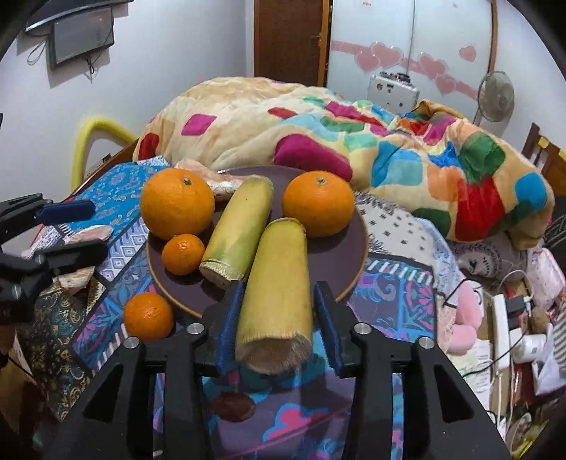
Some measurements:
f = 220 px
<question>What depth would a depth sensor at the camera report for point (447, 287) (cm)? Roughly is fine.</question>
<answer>Roughly 30 centimetres</answer>
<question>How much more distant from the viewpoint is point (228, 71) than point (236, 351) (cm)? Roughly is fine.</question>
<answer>Roughly 173 centimetres</answer>
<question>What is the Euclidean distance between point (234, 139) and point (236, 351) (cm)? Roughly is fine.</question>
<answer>Roughly 47 centimetres</answer>
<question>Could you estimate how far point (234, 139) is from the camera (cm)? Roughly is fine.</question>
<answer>Roughly 46 centimetres</answer>
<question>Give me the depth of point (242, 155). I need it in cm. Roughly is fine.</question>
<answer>Roughly 42 centimetres</answer>
